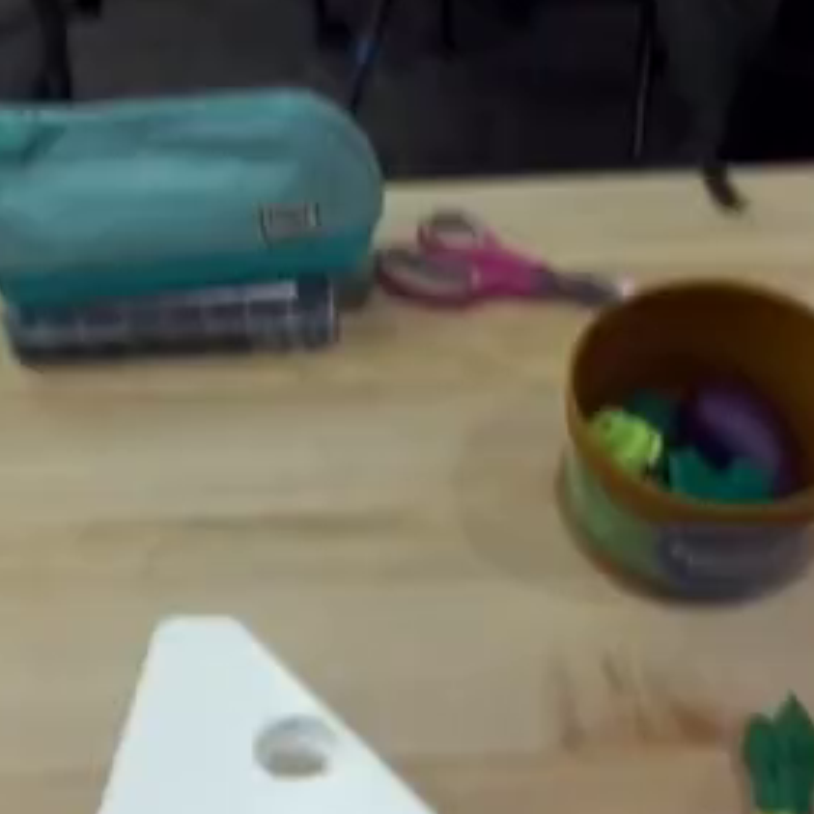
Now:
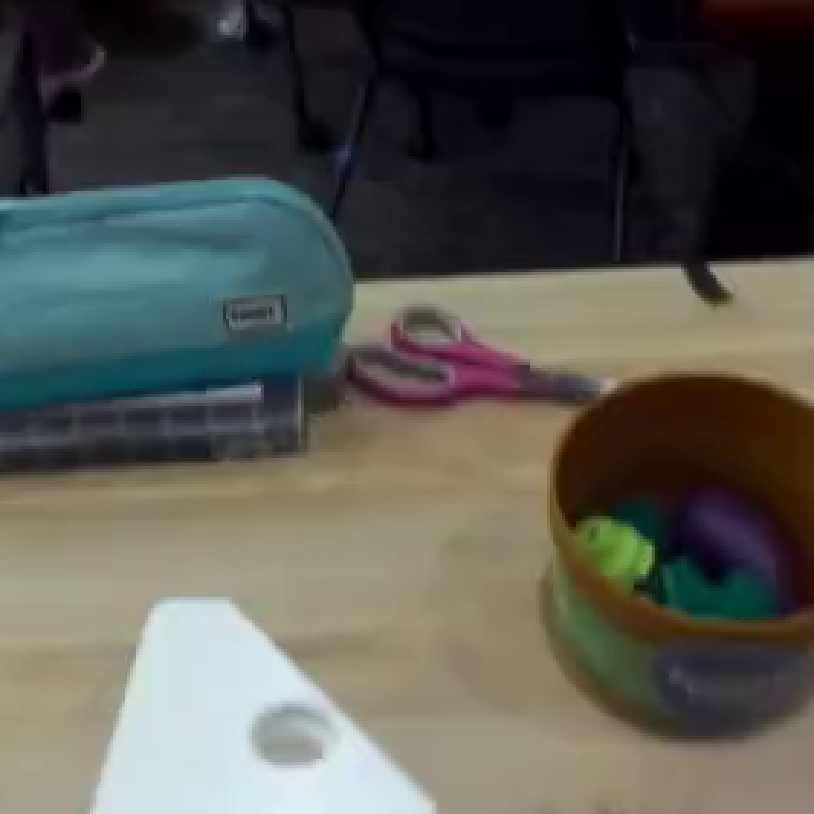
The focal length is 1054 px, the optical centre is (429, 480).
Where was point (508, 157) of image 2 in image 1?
[530, 54]
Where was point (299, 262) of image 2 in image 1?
[333, 172]
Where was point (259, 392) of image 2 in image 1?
[293, 291]
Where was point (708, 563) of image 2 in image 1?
[712, 451]
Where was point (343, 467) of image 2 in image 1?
[372, 361]
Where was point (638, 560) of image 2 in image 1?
[648, 448]
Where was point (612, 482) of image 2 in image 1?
[625, 377]
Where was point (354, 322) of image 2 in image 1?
[383, 227]
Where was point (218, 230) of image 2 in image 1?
[256, 131]
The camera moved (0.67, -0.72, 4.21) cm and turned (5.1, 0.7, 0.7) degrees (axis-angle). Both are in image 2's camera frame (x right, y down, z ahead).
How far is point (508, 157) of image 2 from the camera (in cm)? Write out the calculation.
Same point in image 1: (530, 54)
Lens distortion: small
Corrected for the turn = (530, 54) rotated by (-5.1, -0.7, -0.7) degrees = (510, 159)
Shift in x = 510 - 508 = 2 px, too small to triangulate
Depth by eye: about 250.3 cm
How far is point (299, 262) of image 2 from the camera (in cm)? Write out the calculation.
Same point in image 1: (333, 172)
Lens distortion: small
Corrected for the turn = (333, 172) rotated by (-5.1, -0.7, -0.7) degrees = (319, 272)
Shift in x = 319 - 299 = 20 px
Pixels from centre = 319 - 429 = -110 px
Depth = (focal length * move right - pixels from centre * move ahead) / shift = (1054 * 0.67 - (-110) * 4.21) / 20 = (706.18 - (-463.1)) / 20 = 1169.28 / 20 = 58.5 cm
